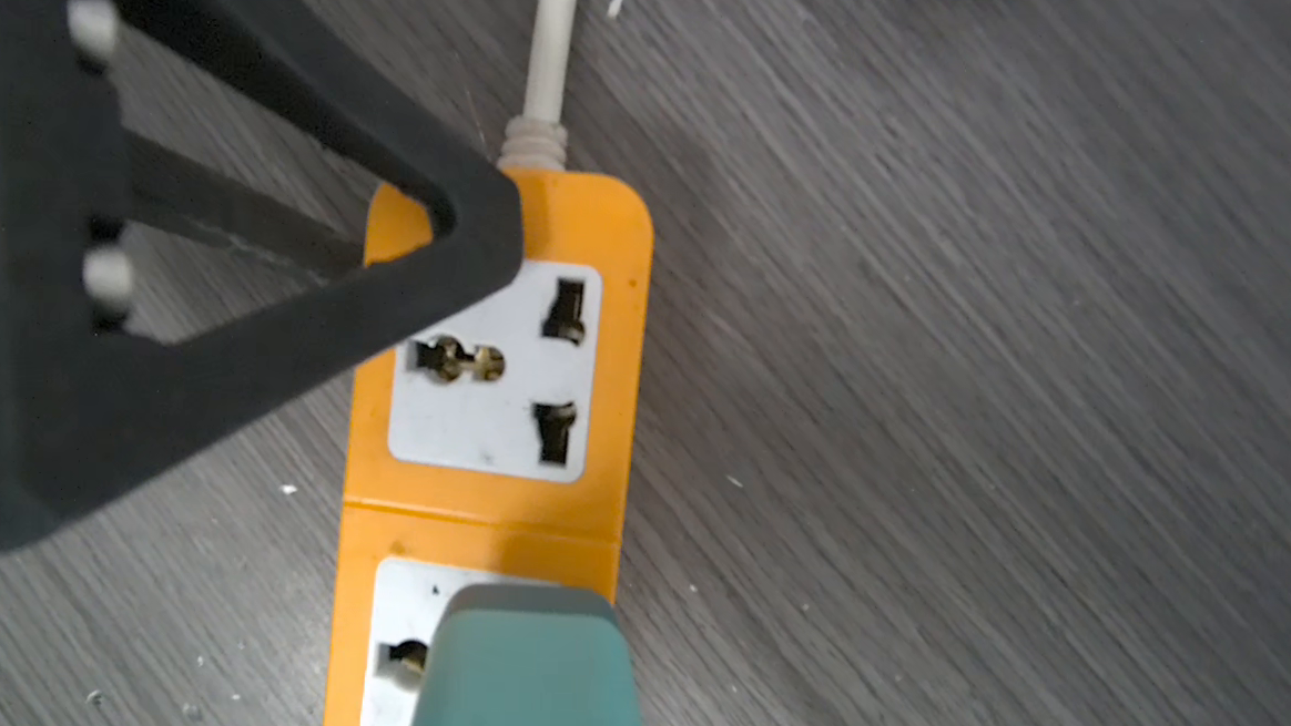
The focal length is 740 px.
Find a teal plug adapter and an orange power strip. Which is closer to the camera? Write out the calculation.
Teal plug adapter: at (514, 718), depth ≈ 7.9 cm
Orange power strip: at (491, 522), depth ≈ 12.8 cm
Depths: 7.9 < 12.8
Answer: teal plug adapter
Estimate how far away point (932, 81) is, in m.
0.143
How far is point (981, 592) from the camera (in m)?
0.144
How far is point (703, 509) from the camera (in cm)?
15.1
